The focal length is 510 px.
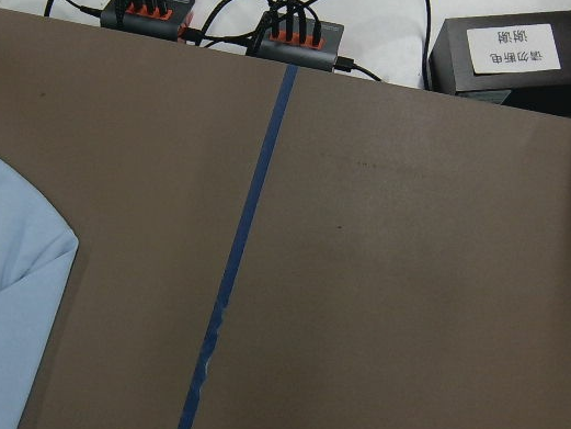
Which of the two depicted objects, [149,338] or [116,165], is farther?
[116,165]

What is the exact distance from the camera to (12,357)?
1.289 ft

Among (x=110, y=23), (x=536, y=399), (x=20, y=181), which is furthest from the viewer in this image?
(x=110, y=23)

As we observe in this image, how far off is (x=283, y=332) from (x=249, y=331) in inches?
1.04

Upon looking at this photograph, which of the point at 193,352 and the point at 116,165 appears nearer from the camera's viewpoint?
the point at 193,352

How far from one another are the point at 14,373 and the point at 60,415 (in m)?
0.050

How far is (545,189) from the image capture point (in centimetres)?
41.9

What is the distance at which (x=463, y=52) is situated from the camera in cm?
49.3

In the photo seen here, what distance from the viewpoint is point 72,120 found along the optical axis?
450mm

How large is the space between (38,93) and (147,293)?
21.6 cm

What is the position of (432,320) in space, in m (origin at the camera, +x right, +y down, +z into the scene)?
(0.112, 0.082, 0.393)

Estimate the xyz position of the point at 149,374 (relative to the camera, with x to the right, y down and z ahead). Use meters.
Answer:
(-0.105, 0.124, 0.388)

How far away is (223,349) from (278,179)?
14.5 cm

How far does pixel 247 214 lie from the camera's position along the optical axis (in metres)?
0.420

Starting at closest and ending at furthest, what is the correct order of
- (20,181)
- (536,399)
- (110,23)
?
(536,399) < (20,181) < (110,23)

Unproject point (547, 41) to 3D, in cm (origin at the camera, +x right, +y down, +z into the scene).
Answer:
(24.9, -16.5, 49.2)

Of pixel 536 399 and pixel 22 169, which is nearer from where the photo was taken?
pixel 536 399

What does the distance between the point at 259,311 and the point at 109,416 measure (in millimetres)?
139

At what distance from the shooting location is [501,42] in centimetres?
49.3

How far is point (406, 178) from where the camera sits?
0.425 meters

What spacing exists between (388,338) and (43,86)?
14.81 inches

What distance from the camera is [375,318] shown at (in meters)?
0.395

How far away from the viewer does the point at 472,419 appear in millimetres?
374
